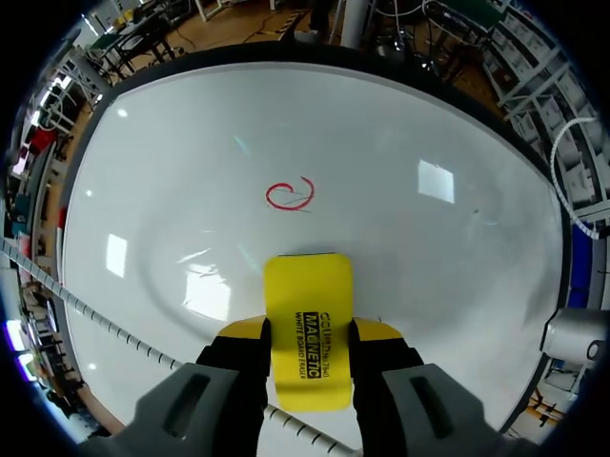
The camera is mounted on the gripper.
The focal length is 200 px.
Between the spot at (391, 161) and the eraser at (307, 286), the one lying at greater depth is the spot at (391, 161).
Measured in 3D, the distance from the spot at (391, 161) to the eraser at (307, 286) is four inches.
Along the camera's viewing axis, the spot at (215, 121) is six inches out.
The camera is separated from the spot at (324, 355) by four inches.
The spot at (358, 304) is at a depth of five inches.
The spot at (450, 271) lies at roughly five inches from the camera.
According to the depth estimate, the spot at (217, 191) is five inches from the camera.
